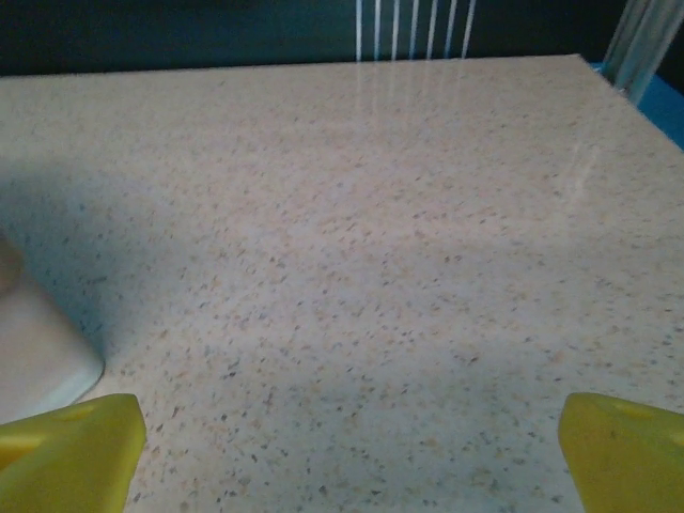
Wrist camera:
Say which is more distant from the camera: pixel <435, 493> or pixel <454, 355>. pixel <454, 355>
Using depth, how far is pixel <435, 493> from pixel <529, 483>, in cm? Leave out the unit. 3.6
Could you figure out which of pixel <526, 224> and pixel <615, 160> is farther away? pixel <615, 160>
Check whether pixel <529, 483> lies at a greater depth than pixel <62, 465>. yep
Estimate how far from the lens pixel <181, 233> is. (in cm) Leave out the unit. 25.8
